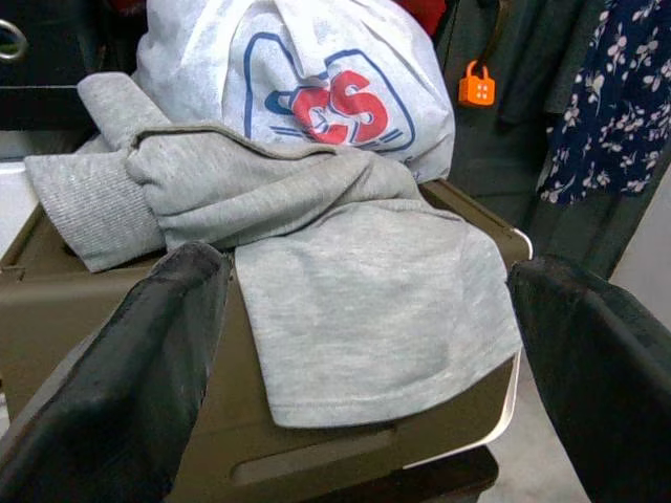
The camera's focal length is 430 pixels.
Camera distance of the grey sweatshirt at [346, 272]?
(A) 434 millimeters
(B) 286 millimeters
(B) 286 millimeters
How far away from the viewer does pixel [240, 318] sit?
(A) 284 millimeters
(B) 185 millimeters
(A) 284 millimeters
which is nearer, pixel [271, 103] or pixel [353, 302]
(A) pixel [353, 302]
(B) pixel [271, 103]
(A) pixel [353, 302]
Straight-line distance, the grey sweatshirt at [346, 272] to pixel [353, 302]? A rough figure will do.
20 millimeters
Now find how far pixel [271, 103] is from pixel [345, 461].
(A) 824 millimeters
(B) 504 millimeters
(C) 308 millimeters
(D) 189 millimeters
(C) 308 millimeters
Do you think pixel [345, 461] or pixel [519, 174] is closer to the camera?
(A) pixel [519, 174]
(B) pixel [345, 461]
(B) pixel [345, 461]
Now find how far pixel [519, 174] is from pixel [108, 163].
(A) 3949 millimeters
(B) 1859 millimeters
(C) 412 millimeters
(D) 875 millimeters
(D) 875 millimeters
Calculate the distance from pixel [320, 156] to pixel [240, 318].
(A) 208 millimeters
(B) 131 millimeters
(B) 131 millimeters
